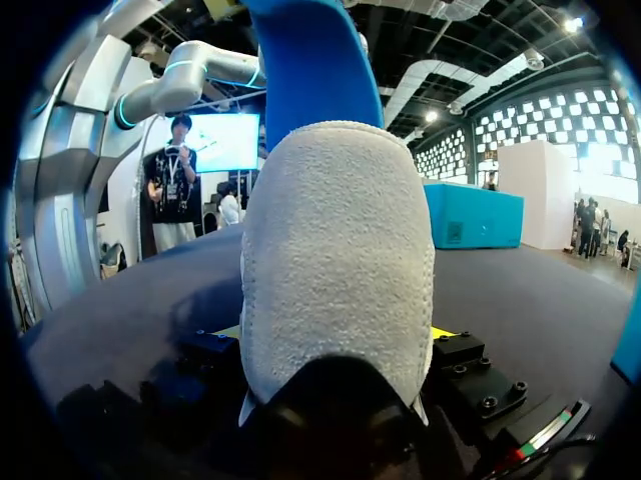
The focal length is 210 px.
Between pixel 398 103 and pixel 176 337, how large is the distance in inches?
261.83

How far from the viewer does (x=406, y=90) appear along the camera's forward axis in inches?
161.81

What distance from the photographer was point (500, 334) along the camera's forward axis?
0.427ft

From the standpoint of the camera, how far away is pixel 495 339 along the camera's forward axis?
0.412 feet

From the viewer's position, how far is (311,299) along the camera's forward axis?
5.4 cm

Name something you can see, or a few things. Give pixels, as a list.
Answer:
- insole (307, 71)

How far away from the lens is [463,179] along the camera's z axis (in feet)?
17.37

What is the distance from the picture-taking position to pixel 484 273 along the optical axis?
0.883 feet

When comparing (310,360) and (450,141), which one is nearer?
(310,360)

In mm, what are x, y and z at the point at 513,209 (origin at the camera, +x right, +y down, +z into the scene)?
(469, -95, 398)

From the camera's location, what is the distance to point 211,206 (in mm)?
3328

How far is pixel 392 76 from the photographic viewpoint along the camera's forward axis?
3.88m

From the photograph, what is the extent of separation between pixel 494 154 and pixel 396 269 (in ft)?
20.96

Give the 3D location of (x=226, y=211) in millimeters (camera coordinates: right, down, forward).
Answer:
(-1966, -632, 3486)

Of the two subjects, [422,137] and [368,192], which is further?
[422,137]

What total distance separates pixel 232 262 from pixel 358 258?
0.33 meters

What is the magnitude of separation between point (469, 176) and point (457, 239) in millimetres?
6328
